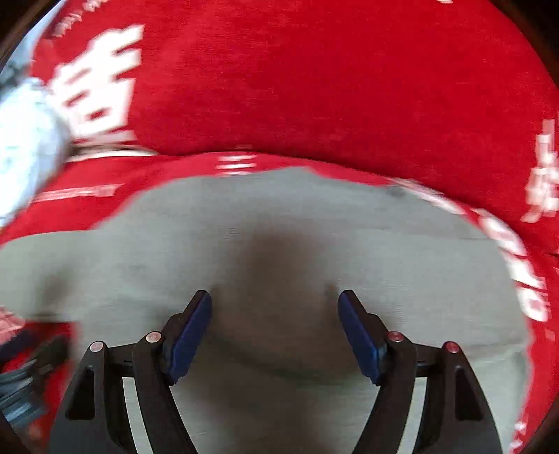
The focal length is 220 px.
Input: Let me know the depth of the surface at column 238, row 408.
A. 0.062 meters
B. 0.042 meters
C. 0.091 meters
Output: C
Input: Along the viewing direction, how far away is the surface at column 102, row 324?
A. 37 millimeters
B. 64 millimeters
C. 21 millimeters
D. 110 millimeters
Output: D
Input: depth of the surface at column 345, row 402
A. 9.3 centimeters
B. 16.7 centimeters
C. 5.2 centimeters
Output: A
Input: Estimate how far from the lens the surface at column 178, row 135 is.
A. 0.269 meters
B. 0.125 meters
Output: A
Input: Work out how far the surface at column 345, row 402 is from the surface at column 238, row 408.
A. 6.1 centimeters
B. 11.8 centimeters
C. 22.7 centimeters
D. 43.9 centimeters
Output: A
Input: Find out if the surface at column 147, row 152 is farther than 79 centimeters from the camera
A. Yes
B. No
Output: B
